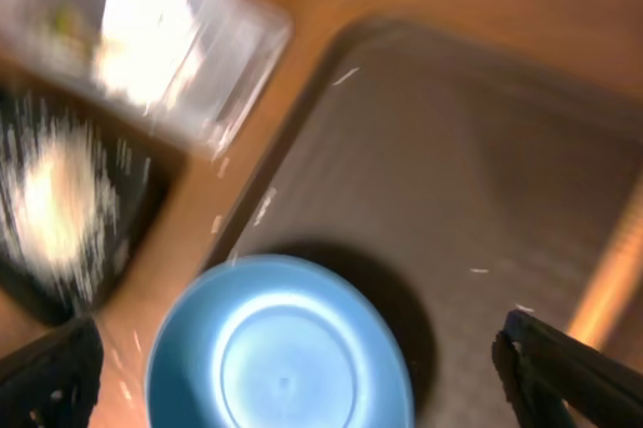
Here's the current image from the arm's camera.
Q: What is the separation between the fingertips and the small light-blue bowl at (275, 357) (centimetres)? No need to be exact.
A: ~27 cm.
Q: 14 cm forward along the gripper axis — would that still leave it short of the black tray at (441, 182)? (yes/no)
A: Yes.
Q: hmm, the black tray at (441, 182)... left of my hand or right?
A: Right.
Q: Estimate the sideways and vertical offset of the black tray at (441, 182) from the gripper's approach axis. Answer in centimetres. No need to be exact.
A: 12 cm right, then 5 cm down.
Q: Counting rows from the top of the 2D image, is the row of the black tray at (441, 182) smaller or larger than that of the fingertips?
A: Smaller.
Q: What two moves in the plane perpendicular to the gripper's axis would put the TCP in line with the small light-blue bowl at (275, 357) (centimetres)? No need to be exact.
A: 2 cm left, then 19 cm down.
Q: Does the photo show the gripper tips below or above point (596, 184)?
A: Below.
